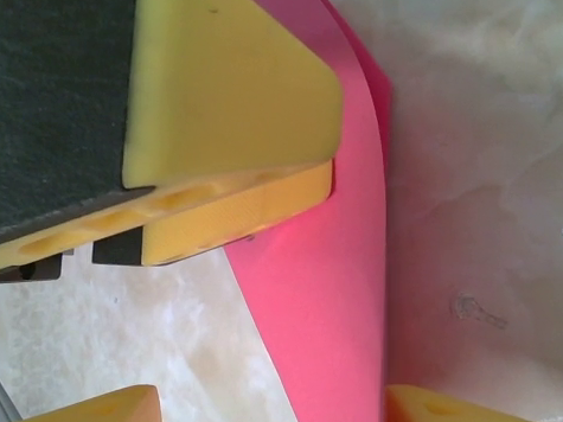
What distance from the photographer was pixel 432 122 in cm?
12.5

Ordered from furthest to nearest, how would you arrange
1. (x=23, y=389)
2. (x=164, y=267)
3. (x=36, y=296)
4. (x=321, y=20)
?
(x=23, y=389), (x=36, y=296), (x=164, y=267), (x=321, y=20)

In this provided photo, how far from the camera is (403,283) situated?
0.131 m

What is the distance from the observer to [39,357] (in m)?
0.420

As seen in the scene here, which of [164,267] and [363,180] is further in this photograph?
[164,267]

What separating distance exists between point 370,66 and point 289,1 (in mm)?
48

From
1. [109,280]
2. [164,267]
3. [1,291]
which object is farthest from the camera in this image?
[1,291]

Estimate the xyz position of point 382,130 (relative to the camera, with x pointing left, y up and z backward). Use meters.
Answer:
(-0.029, 0.023, -0.134)

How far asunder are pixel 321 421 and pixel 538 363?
0.242ft

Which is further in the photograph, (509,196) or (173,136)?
(509,196)

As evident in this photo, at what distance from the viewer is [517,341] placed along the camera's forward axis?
107mm

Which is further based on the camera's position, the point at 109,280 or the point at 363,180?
the point at 109,280

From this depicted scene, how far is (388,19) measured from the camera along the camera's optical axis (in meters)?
0.136

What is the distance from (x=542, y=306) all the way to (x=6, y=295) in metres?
0.572

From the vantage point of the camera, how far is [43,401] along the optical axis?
1.344 ft

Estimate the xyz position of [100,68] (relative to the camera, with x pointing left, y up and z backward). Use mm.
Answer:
(19, 15, -48)

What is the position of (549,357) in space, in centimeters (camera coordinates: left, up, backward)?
(-5.9, -3.2, -10.2)

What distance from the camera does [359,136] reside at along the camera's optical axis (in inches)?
5.49

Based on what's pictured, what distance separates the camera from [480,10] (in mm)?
116

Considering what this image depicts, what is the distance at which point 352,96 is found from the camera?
0.141 metres

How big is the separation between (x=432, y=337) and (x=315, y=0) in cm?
11.2

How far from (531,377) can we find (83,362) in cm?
30.8

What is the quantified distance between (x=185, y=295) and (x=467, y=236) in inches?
5.63
